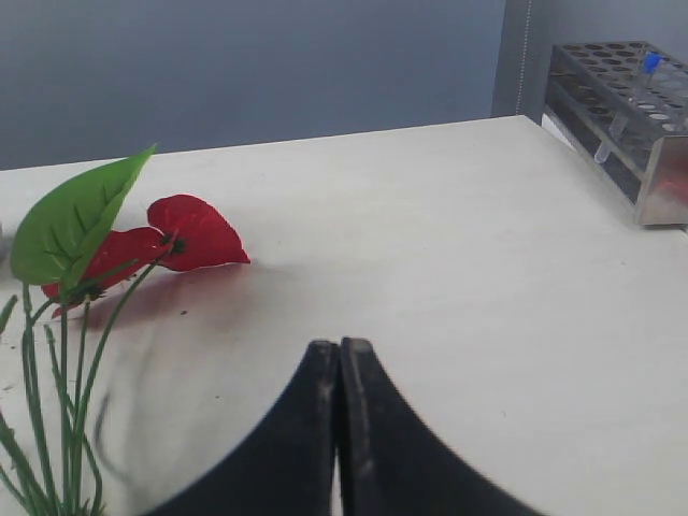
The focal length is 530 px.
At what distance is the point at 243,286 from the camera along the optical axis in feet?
1.460

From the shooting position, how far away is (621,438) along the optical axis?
30.7 cm

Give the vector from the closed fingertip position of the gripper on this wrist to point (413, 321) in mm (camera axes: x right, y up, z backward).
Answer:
(54, -32, -277)

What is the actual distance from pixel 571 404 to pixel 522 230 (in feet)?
0.657

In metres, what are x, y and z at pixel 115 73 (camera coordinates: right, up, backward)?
(-0.381, 0.274, -0.898)

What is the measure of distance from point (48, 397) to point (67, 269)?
11.5 centimetres

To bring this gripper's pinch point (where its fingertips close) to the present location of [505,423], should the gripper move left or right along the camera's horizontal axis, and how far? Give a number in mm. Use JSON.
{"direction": "right", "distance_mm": 98}

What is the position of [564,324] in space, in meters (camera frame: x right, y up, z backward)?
(0.161, -0.064, -0.387)

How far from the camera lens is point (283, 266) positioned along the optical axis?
467 mm

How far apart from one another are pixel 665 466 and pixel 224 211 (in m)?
0.428

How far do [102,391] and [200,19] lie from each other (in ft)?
2.299

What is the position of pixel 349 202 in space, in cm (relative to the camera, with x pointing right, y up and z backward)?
(0.8, 3.6, -55.7)

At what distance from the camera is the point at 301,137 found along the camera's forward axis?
102.4 centimetres

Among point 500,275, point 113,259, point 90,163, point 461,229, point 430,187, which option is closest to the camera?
point 113,259

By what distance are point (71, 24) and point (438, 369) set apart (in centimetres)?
81.3

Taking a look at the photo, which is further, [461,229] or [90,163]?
[90,163]

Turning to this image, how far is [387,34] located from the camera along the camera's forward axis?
0.959 metres

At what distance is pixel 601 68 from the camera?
0.586m

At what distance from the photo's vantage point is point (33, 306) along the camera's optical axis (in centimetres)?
43.9

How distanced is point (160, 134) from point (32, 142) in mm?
210

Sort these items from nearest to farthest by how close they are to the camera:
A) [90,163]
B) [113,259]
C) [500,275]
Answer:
[113,259] → [500,275] → [90,163]

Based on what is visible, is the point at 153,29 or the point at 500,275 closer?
the point at 500,275

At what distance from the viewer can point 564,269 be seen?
44.2 centimetres

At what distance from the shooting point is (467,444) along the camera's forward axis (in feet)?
1.013

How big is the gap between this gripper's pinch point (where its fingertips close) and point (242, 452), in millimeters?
49

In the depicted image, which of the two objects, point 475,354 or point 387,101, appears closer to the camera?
point 475,354

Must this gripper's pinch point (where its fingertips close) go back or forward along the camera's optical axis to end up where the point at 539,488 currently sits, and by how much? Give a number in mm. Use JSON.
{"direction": "forward", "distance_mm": 165}
